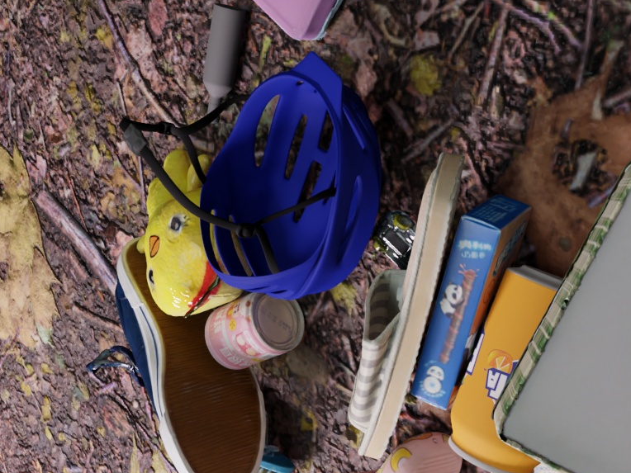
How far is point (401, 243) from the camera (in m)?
0.629
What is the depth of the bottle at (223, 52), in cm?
73.4
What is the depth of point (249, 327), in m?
0.711
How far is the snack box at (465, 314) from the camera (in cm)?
58.3
